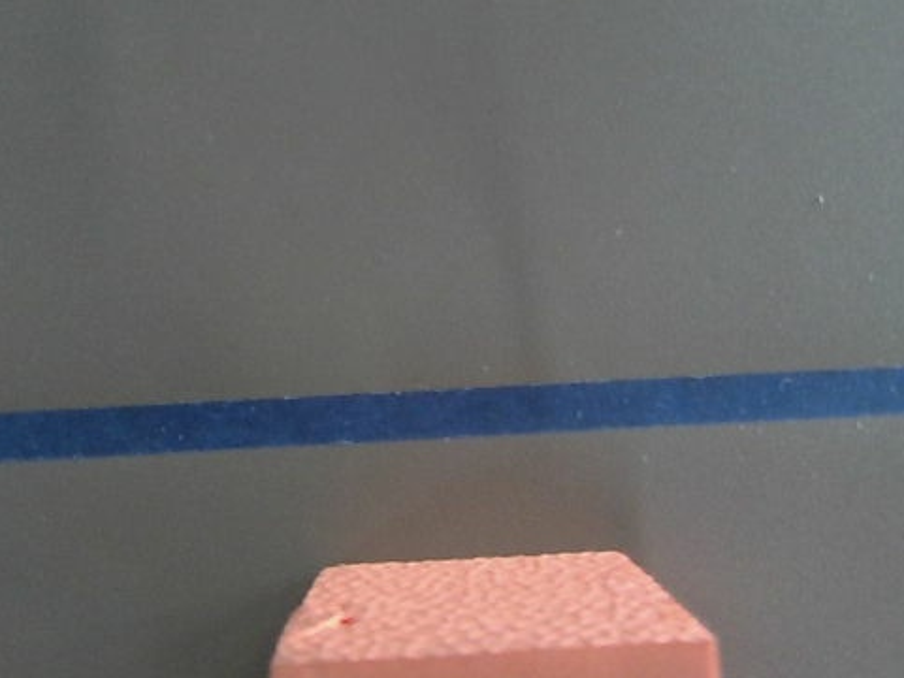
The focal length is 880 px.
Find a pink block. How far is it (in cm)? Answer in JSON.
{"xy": [564, 645], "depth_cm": 13.3}
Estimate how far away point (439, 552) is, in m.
0.18
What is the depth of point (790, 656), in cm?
18.3
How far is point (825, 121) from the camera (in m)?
0.19
